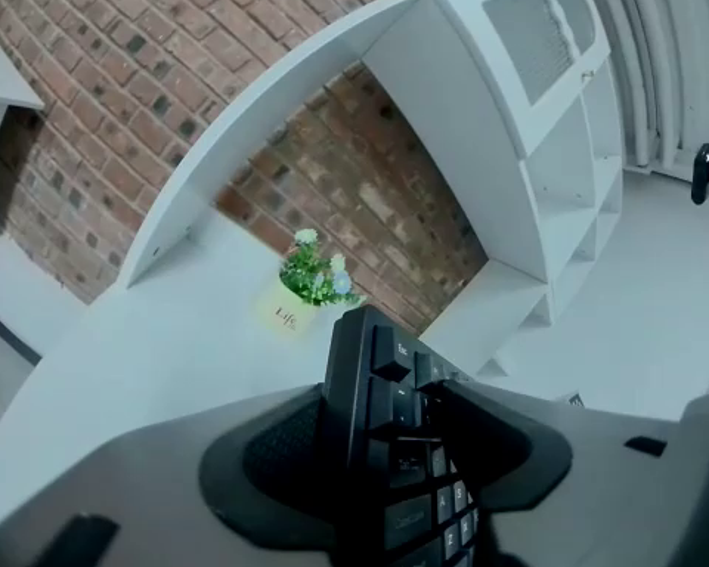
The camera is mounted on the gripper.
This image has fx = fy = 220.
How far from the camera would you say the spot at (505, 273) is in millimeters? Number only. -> 604
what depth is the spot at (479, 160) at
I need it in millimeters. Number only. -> 365
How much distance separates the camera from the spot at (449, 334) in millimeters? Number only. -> 653
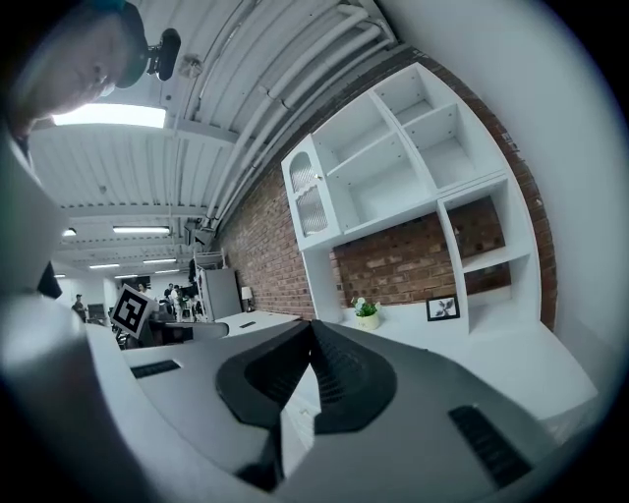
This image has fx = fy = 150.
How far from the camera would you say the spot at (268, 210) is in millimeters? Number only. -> 1693
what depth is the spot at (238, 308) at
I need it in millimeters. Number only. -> 2289
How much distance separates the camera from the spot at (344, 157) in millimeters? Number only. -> 907
